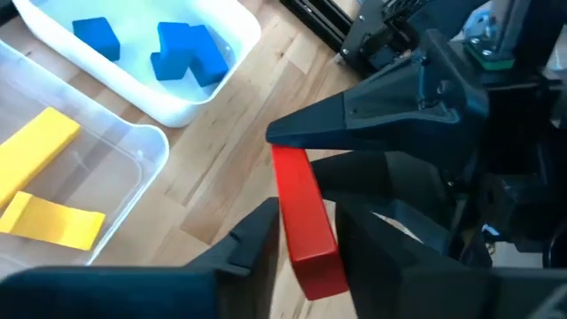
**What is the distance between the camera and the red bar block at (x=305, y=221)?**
approx. 9.5 cm

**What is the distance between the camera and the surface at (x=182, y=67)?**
approx. 31.2 cm

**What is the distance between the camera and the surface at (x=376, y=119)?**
approx. 11.8 cm

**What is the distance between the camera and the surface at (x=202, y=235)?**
approx. 30.1 cm

